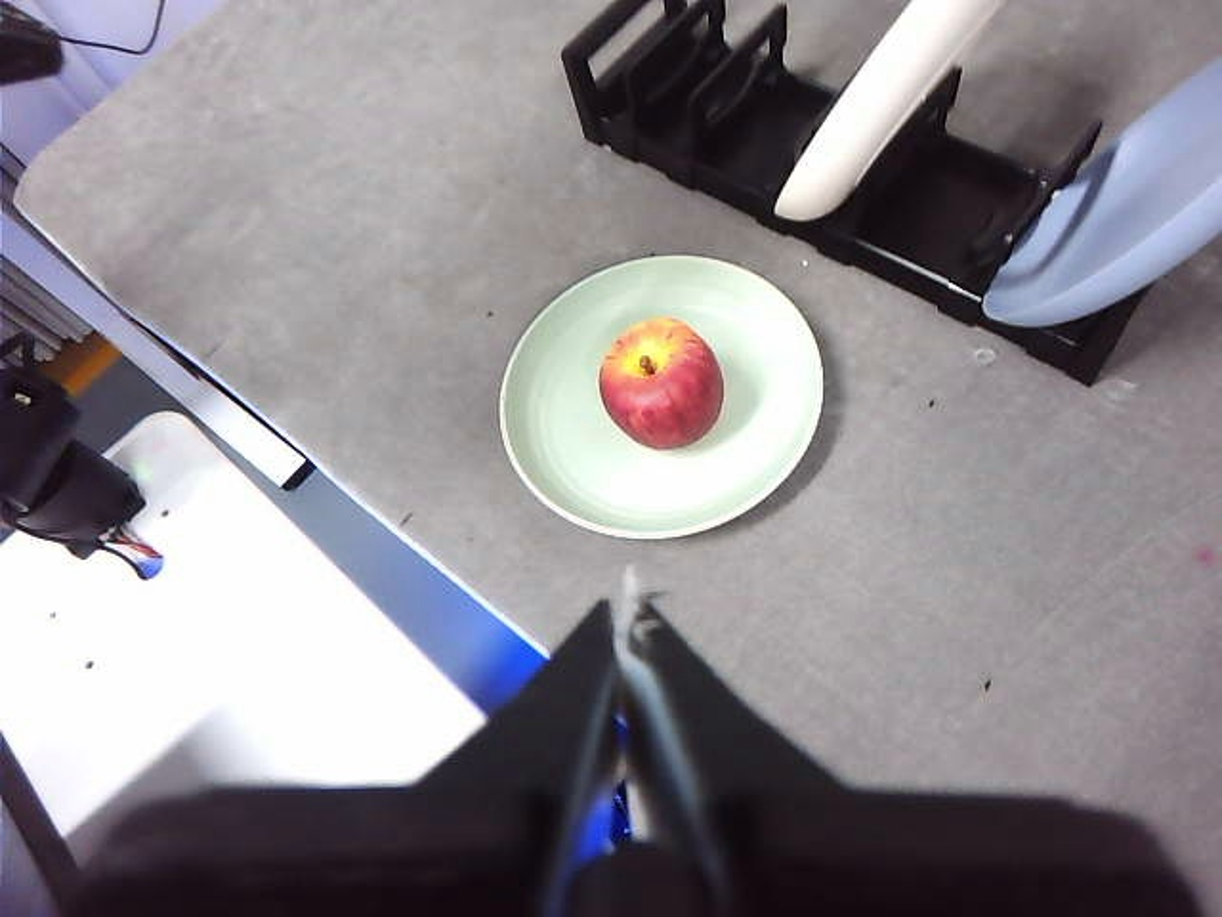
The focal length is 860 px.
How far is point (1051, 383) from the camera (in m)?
0.506
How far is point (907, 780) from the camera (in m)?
0.428
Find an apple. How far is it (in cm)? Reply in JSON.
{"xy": [659, 377], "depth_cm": 47.6}
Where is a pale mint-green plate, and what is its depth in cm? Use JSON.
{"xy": [613, 486], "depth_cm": 52.3}
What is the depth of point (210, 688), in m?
0.523
